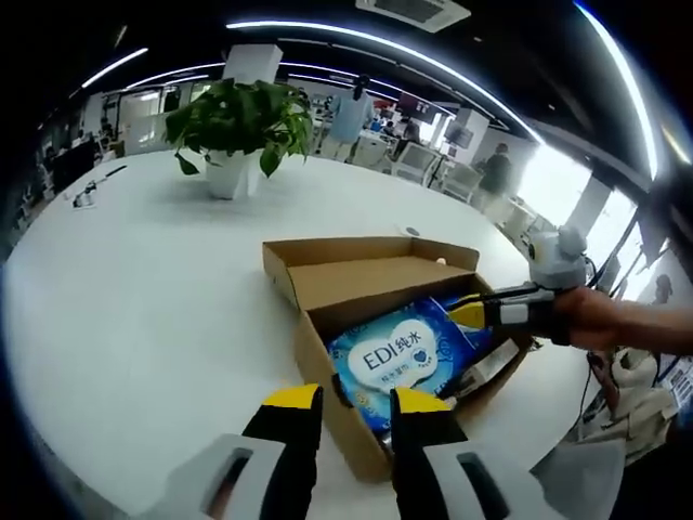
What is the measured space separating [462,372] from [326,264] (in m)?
0.241

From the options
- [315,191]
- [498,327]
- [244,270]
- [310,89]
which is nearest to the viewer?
[498,327]

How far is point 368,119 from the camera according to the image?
219.2 centimetres

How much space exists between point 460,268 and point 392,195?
1.654 feet

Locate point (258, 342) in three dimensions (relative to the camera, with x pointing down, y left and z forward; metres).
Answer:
(0.071, 0.115, 0.242)

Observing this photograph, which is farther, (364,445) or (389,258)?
(389,258)

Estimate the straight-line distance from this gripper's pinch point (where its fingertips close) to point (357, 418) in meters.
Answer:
0.045

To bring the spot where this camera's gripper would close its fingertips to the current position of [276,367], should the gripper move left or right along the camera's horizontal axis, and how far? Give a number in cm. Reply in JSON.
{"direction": "left", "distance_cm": 8.6}

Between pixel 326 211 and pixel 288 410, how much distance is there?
502 mm

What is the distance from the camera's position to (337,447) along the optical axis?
7.05 inches

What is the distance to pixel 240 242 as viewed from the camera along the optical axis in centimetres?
35.9

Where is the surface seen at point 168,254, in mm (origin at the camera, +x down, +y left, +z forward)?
(-47, 316, 284)

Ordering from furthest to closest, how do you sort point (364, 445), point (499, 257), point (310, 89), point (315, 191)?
1. point (310, 89)
2. point (499, 257)
3. point (315, 191)
4. point (364, 445)

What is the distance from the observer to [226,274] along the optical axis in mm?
298

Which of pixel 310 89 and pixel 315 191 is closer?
pixel 315 191

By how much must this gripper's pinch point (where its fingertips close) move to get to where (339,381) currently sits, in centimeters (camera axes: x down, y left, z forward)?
(2.2, 1.0, 3.0)

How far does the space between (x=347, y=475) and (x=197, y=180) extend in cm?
73.3

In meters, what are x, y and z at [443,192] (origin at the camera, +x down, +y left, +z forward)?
(-1.258, -1.212, 2.857)

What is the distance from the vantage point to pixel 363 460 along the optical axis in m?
0.141

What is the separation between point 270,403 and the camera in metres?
0.080

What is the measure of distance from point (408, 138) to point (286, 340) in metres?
2.798

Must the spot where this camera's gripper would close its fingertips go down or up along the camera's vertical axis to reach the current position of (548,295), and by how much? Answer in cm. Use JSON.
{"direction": "up", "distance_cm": 3.7}

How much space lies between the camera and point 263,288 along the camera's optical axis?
303 millimetres

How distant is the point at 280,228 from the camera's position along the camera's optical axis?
1.393ft

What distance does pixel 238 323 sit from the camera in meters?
0.251

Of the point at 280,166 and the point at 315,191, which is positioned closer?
the point at 315,191

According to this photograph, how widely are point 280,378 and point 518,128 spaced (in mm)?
5974
